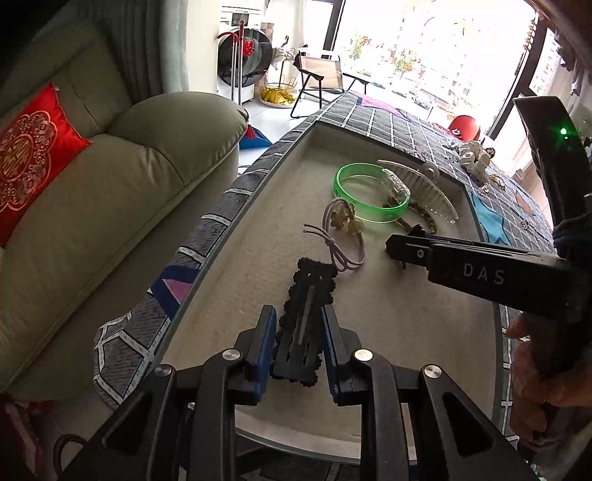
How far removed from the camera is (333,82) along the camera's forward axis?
4.499 feet

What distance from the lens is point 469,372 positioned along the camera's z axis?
126 millimetres

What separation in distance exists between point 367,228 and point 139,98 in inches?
37.79

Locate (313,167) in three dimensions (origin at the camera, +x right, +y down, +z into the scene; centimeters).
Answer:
(1.6, -9.0, 23.0)

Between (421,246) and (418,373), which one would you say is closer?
(418,373)

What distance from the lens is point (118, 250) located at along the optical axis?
32.0cm

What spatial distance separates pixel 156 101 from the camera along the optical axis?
17.16 inches

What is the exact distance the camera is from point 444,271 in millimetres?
86

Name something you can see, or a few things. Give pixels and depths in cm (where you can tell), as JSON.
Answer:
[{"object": "red cushion", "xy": [26, 155]}, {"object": "green sofa", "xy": [111, 185], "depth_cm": 29.8}, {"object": "lilac hair tie", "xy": [342, 241]}, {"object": "green bangle", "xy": [370, 196]}, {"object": "beige tray", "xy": [389, 333], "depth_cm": 14.0}, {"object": "flat black barrette", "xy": [305, 322], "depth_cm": 13.1}]

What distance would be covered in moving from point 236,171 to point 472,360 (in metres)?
0.590

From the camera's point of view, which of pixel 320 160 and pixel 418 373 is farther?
pixel 320 160

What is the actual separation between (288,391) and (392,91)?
7.755 feet

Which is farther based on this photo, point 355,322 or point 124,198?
point 124,198

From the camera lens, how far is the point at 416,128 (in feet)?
1.388

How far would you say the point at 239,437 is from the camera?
9.3cm

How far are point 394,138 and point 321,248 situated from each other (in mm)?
305

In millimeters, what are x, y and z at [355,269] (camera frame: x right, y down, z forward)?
(42, 12, 164)

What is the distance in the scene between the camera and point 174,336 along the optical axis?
9.5 cm
